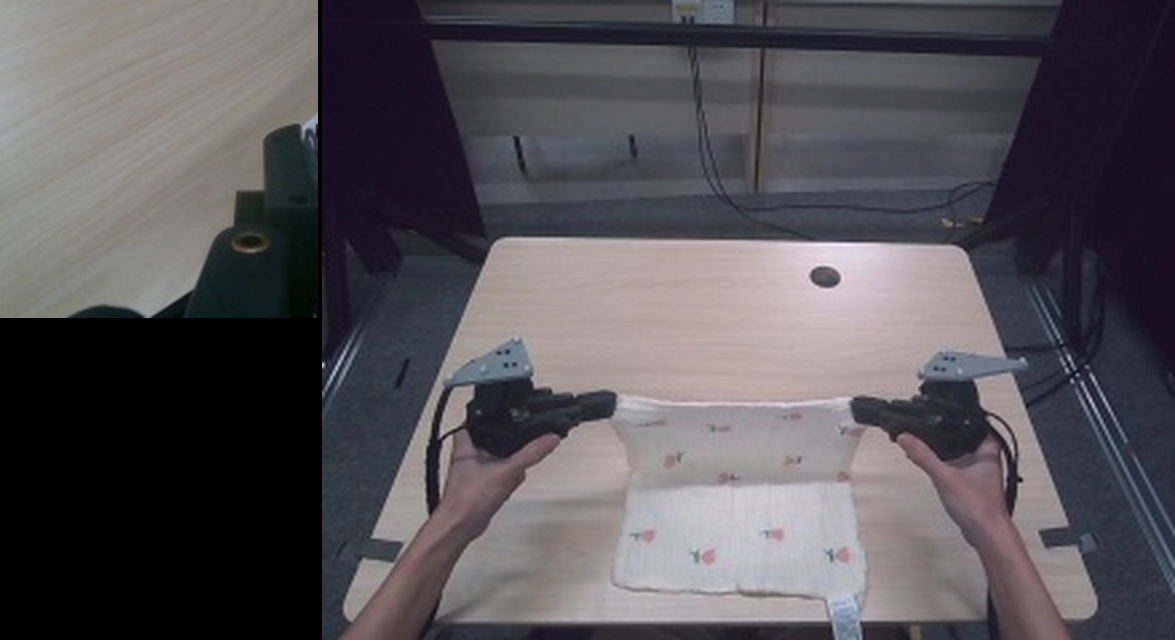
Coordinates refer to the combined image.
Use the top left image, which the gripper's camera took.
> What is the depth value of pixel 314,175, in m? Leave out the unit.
0.09
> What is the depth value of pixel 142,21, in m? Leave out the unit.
0.40
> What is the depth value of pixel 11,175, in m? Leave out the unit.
0.28
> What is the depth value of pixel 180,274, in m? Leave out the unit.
0.24
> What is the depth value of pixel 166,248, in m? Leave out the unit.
0.25
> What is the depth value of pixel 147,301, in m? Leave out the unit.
0.23
